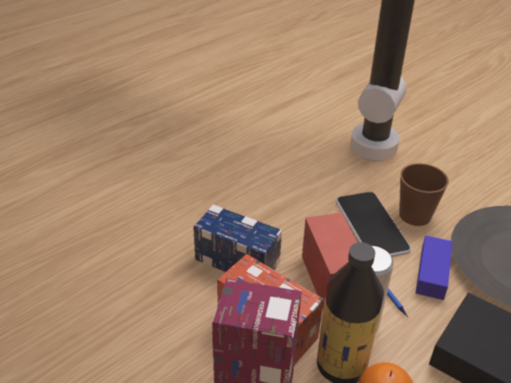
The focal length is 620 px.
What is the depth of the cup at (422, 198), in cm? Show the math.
Actual size ≈ 10.4 cm
Edge pixels: (422, 225), (424, 164)
Apparent size = √((424 - 422)² + (225 - 164)²) = 61 px
Depth = focal length · actual size / apparent size = 620 · 10.4 / 61 = 105.7 cm
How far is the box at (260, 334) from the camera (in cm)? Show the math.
Actual size ≈ 9.3 cm
Edge pixels: (212, 329), (296, 338)
Apparent size = √((296 - 212)² + (338 - 329)²) = 84 px
Depth = focal length · actual size / apparent size = 620 · 9.3 / 84 = 68.6 cm
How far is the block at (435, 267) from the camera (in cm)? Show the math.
Actual size ≈ 4.5 cm
Edge pixels: (419, 265), (449, 269)
Apparent size = √((449 - 419)² + (269 - 265)²) = 30 px
Depth = focal length · actual size / apparent size = 620 · 4.5 / 30 = 93.0 cm
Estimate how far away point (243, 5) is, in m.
1.766
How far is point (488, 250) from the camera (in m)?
1.015
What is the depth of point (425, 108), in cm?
136.0
